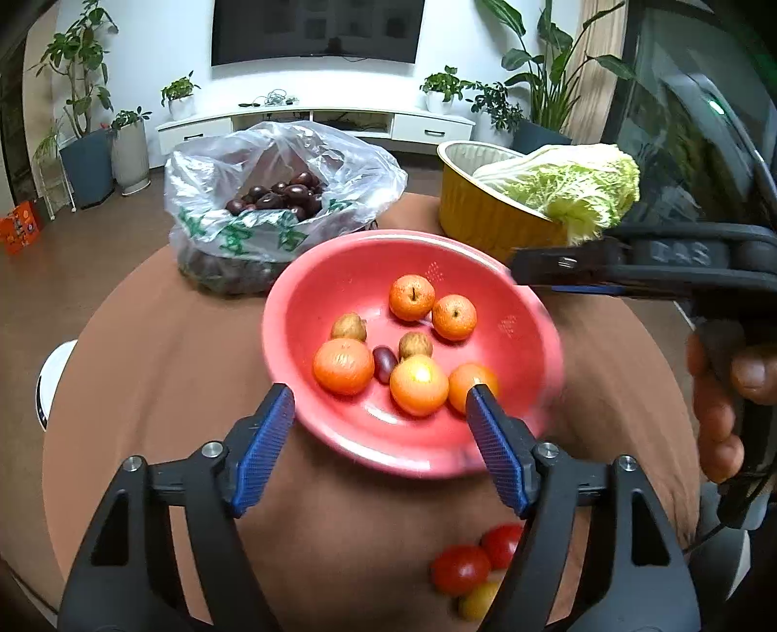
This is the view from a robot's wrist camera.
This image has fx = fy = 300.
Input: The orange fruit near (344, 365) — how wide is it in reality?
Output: 3.9 cm
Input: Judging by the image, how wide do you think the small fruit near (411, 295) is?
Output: 3.7 cm
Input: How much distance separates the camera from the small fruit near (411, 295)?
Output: 23.8 cm
